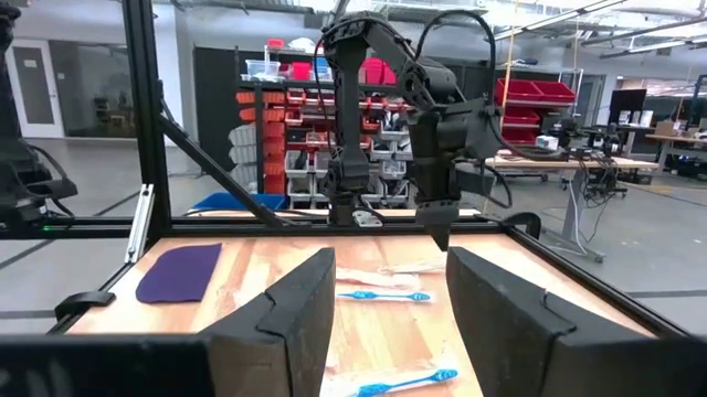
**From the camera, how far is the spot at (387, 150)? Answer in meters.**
2.321 meters

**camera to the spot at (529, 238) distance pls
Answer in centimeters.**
72.5 centimeters

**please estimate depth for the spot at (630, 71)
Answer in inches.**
195.5 inches

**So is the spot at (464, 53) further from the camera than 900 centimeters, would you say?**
no

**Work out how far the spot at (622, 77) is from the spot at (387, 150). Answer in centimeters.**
467.9 centimeters

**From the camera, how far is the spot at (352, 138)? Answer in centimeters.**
69.5 centimeters

